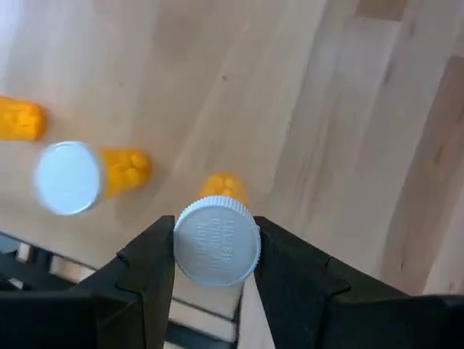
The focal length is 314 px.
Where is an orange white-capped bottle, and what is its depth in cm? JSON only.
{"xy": [215, 233], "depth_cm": 9.2}
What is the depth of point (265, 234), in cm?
9.0
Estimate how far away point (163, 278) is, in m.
0.077
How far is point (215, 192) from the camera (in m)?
0.150
